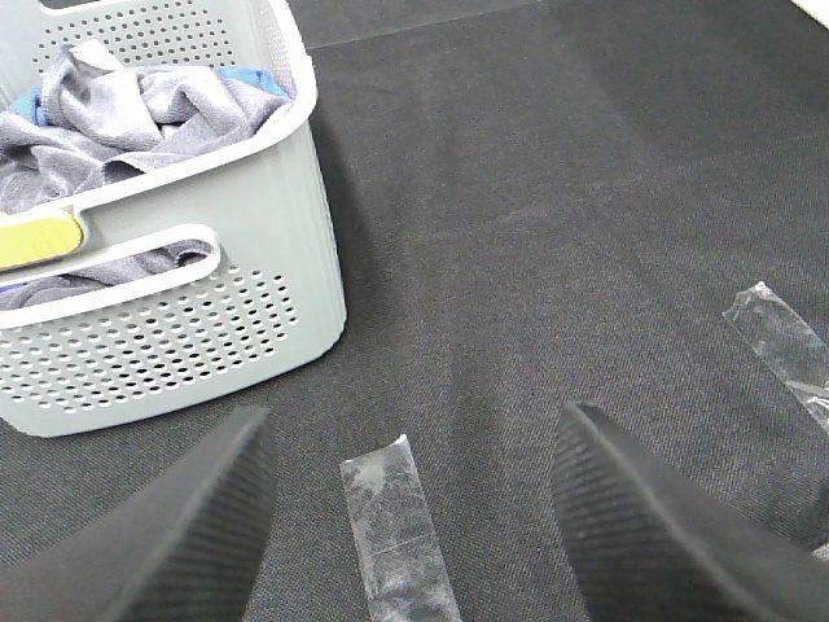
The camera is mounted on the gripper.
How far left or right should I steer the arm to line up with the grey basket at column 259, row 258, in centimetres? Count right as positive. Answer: -7.9
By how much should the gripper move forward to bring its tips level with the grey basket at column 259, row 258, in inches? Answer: 8.9
